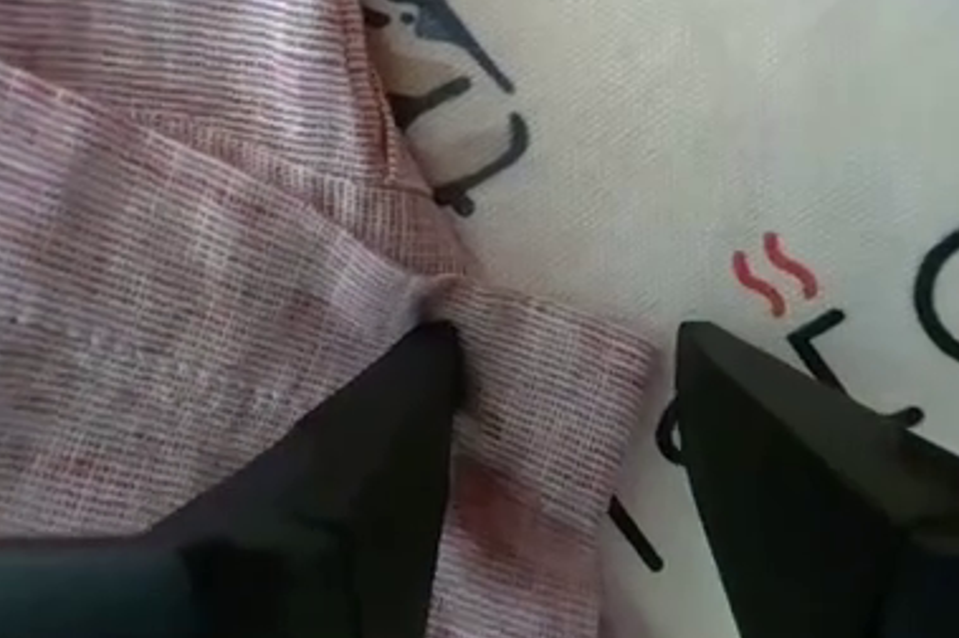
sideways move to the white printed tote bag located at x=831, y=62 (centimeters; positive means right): 3.3
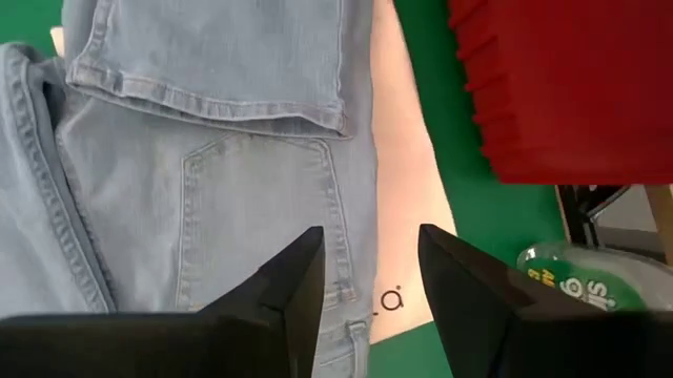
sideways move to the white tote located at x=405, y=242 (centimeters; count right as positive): 5.9
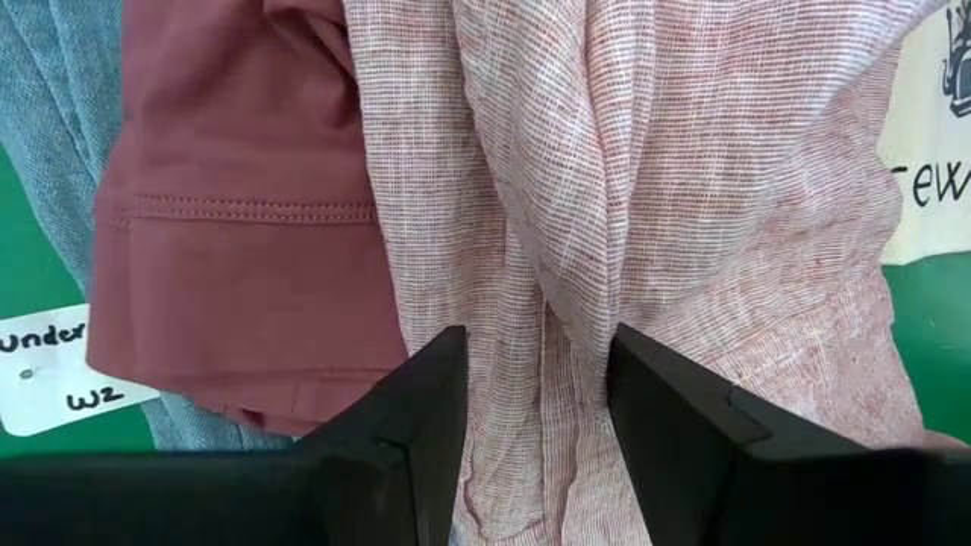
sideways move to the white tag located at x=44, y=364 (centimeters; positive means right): -14.2
